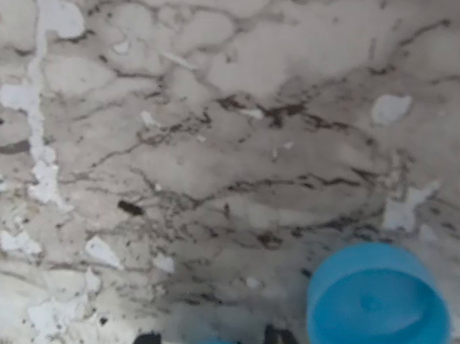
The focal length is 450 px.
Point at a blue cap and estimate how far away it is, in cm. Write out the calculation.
Location: (377, 305)
Edges: (307, 313), (448, 313)
Apparent span = 448 - 307 = 141 px
Physical span: about 2.6 cm
Depth = focal length * physical span / apparent span = 450 * 2.6 / 141 = 8.3 cm
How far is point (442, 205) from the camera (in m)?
0.084
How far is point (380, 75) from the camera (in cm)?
7.9
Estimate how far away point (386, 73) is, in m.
0.078
